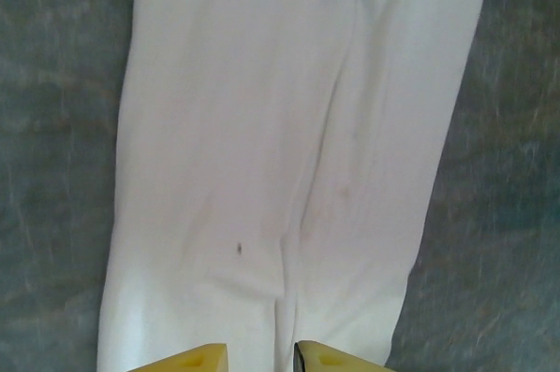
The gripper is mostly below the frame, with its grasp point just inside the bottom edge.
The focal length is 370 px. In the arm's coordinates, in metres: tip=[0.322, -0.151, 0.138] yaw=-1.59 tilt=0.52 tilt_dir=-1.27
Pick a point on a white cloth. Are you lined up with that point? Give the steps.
White cloth: at (284, 123)
Where the gripper would land: (151, 233)
Gap right in the picture ~ 0.083 m
Gap up in the picture ~ 0.055 m
Picture right, in the arm's axes = (cos(yaw), sin(yaw)) = (cos(-1.59), sin(-1.59)) = (-0.019, -1.000)
Picture up, in the arm's axes = (-sin(yaw), cos(yaw)) = (1.000, -0.019)
Move = gap right * picture right + gap up * picture up = 0.083 * (-0.019, -1.000) + 0.055 * (1.000, -0.019) = (0.053, -0.084) m
Target = tip + move = (0.322, -0.151) + (0.053, -0.084) = (0.375, -0.235) m
Distance to move = sqrt(0.053**2 + (-0.084)**2) = 0.099 m
Lined up (within 0.02 m)? 0.099 >= 0.02, so no
